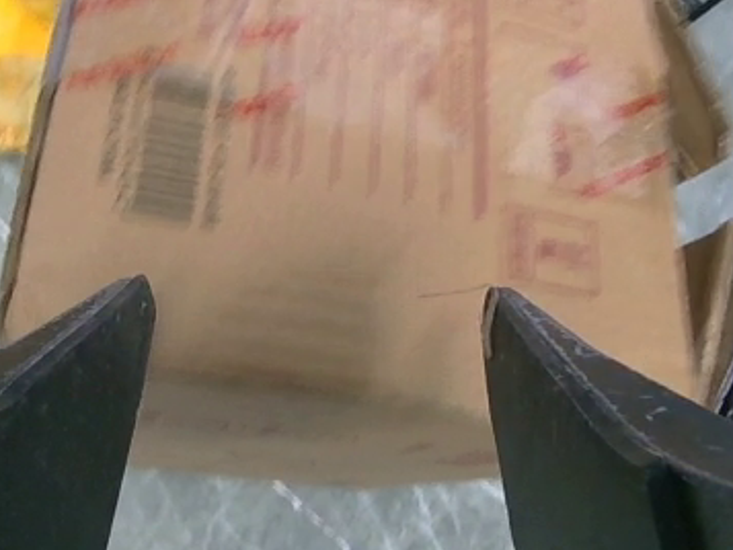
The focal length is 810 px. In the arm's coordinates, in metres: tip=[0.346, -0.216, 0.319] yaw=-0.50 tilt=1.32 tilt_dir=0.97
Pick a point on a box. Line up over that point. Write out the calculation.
Box: at (360, 89)
Going straight down, the gripper lands at: (262, 348)
Gap right in the picture ≈ 0.021 m
Gap up in the picture ≈ 0.072 m
Picture right, in the arm's axes = (cos(yaw), sin(yaw)) = (cos(-0.50), sin(-0.50)) = (0.878, -0.479)
Picture up, in the arm's axes = (-sin(yaw), cos(yaw)) = (0.479, 0.878)
Move = gap right × picture right + gap up × picture up = 0.021 × (0.878, -0.479) + 0.072 × (0.479, 0.878) = (0.053, 0.053) m
New position = tip + move = (0.346, -0.216) + (0.053, 0.053) = (0.399, -0.163) m
Length of the move = √(0.053² + 0.053²) = 0.075 m
Lined up before the move (within 0.02 m)? 0.075 ≥ 0.02, so no
